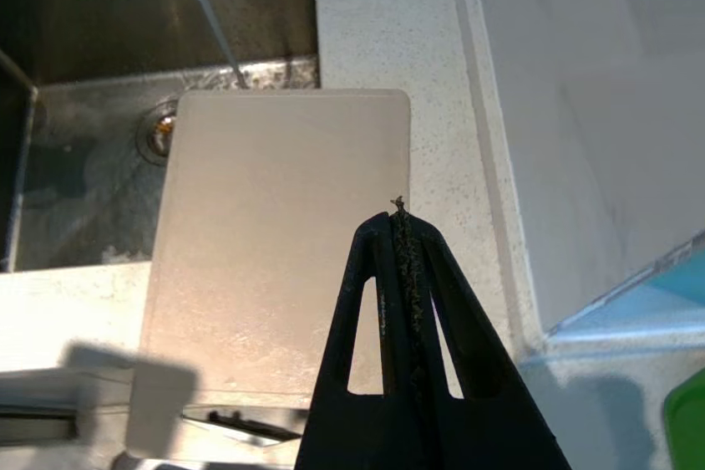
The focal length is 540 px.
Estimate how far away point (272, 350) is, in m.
0.51
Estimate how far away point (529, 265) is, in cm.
45.7
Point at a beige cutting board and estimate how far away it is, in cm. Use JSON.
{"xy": [289, 159], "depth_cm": 56.9}
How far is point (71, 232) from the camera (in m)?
0.81
